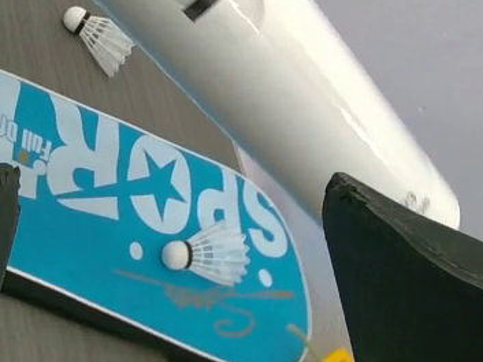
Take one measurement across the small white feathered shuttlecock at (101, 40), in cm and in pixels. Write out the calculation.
Physical size: about 7.9 cm
Edges: (69, 8), (123, 62)
Size in the image = sqrt((123 - 69)^2 + (62 - 8)^2) = 76 px
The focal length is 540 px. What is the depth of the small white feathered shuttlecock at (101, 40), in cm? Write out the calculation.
Distance = focal length * physical size / size in the image = 540 * 7.9 / 76 = 56.1 cm
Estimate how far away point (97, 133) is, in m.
0.50
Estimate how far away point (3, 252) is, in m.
0.14
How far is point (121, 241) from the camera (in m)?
0.47
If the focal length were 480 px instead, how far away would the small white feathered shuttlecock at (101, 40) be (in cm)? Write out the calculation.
Distance = focal length * physical size / size in the image = 480 * 7.9 / 76 = 49.9 cm
